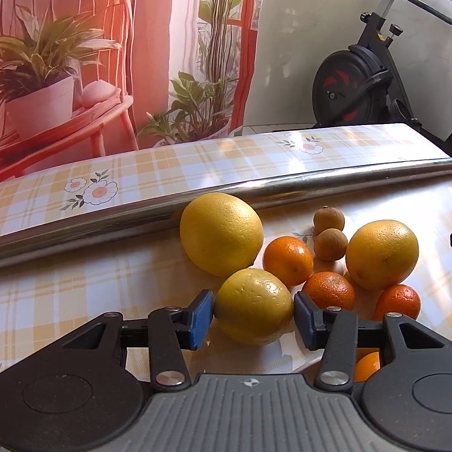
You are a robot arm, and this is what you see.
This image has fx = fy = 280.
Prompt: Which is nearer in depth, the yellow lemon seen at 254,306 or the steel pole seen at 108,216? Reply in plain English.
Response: Measured from the camera, the closer of the yellow lemon seen at 254,306 and the steel pole seen at 108,216 is the yellow lemon.

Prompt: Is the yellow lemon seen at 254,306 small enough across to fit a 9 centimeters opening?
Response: yes

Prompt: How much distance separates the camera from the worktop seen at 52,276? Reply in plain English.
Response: The range from the camera to the worktop seen at 52,276 is 180 millimeters.

